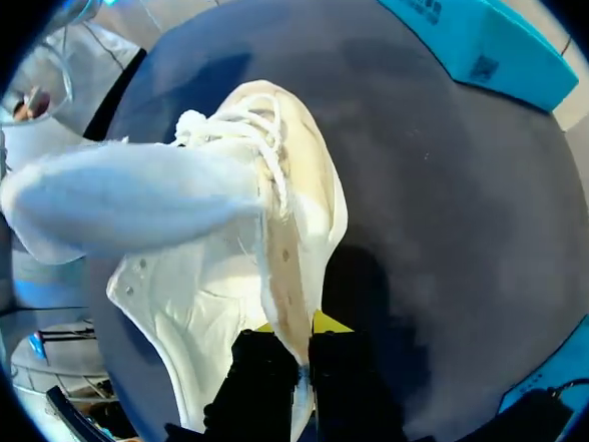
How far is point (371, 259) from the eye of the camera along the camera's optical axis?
15.8 cm

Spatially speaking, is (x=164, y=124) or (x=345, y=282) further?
(x=164, y=124)

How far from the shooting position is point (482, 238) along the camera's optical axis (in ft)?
0.452

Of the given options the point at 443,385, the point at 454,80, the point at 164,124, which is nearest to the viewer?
the point at 443,385

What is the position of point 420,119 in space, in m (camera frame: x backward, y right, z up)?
(-0.172, 0.127, 0.107)

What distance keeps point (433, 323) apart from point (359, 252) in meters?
0.093

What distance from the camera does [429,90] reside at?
0.176 metres

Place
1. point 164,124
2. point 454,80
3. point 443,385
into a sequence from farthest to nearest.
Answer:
1. point 164,124
2. point 454,80
3. point 443,385

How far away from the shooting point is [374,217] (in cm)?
16.4

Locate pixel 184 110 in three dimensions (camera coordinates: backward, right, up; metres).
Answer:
(-0.241, -0.156, 0.158)

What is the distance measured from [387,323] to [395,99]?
0.722 feet

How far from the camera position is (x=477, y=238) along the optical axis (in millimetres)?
139

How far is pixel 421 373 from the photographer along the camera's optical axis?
0.413 feet

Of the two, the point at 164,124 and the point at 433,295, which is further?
the point at 164,124

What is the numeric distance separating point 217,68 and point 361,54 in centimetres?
21.0

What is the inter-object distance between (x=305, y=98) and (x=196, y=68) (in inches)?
9.17

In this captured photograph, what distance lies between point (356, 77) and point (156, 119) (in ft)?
0.967

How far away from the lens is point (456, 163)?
0.156 metres

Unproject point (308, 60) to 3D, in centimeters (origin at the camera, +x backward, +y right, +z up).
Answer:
(-21.6, 1.5, 20.9)

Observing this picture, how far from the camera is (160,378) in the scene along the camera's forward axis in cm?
17.5

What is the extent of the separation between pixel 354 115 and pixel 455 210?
0.133m

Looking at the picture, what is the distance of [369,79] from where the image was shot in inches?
7.58
